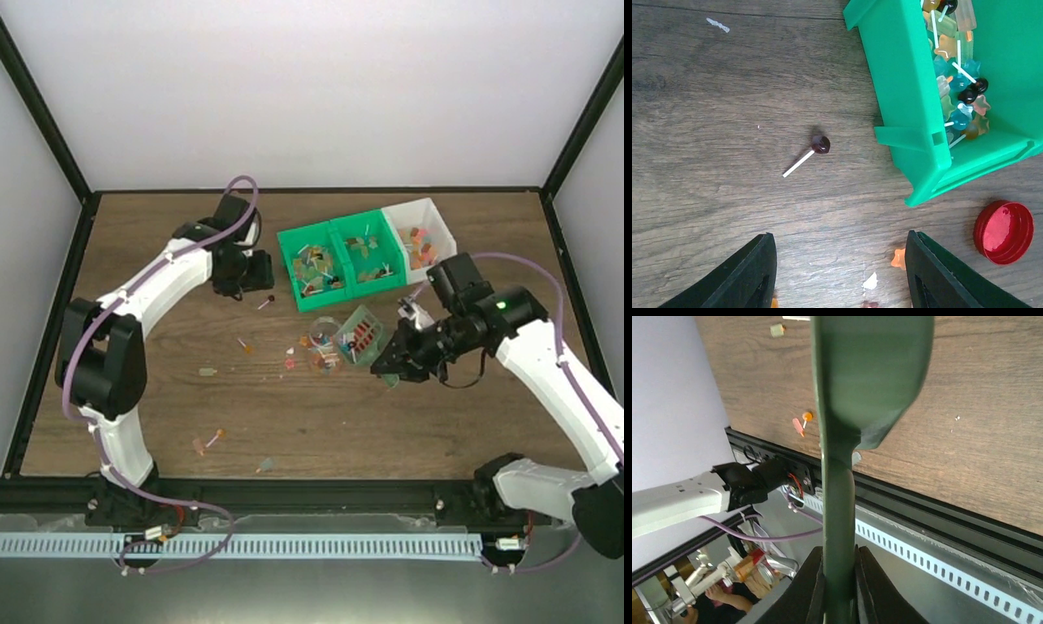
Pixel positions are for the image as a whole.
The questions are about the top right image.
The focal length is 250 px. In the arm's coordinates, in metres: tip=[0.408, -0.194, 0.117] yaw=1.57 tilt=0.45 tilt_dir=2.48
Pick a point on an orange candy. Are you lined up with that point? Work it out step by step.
Orange candy: at (899, 258)
Going straight down, the gripper lands at: (803, 189)
Error right in the picture ~ 0.082 m
Error up in the picture ~ -0.068 m
Picture right, in the arm's axes = (cos(yaw), sin(yaw)) = (cos(1.57), sin(1.57)) = (0.001, 1.000)
Picture up, in the arm's axes = (-sin(yaw), cos(yaw)) = (-1.000, 0.001)
Move = error right * picture right + error up * picture up = 0.082 * (0.001, 1.000) + (-0.068) * (-1.000, 0.001) = (0.068, 0.082) m
Goal = tip + move = (0.408, -0.194) + (0.068, 0.082) = (0.476, -0.112) m
Distance to move = sqrt(0.068**2 + 0.082**2) = 0.107 m
Lined up (within 0.02 m)? 0.107 >= 0.02, so no
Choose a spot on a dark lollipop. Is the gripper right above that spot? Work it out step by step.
Dark lollipop: at (820, 145)
Going straight down, the gripper lands at: (803, 189)
Error right in the picture ~ 0.011 m
Error up in the picture ~ 0.035 m
Picture right, in the arm's axes = (cos(yaw), sin(yaw)) = (cos(1.57), sin(1.57)) = (0.001, 1.000)
Picture up, in the arm's axes = (-sin(yaw), cos(yaw)) = (-1.000, 0.001)
Move = error right * picture right + error up * picture up = 0.011 * (0.001, 1.000) + 0.035 * (-1.000, 0.001) = (-0.035, 0.011) m
Goal = tip + move = (0.408, -0.194) + (-0.035, 0.011) = (0.373, -0.183) m
Distance to move = sqrt((-0.035)**2 + 0.011**2) = 0.037 m
Lined up (within 0.02 m)? 0.037 >= 0.02, so no
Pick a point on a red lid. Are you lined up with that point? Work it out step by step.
Red lid: at (1003, 231)
Going straight down, the gripper lands at: (803, 189)
Error right in the picture ~ 0.206 m
Error up in the picture ~ -0.060 m
Picture right, in the arm's axes = (cos(yaw), sin(yaw)) = (cos(1.57), sin(1.57)) = (0.001, 1.000)
Picture up, in the arm's axes = (-sin(yaw), cos(yaw)) = (-1.000, 0.001)
Move = error right * picture right + error up * picture up = 0.206 * (0.001, 1.000) + (-0.060) * (-1.000, 0.001) = (0.060, 0.206) m
Goal = tip + move = (0.408, -0.194) + (0.060, 0.206) = (0.468, 0.012) m
Distance to move = sqrt(0.060**2 + 0.206**2) = 0.215 m
Lined up (within 0.02 m)? 0.215 >= 0.02, so no
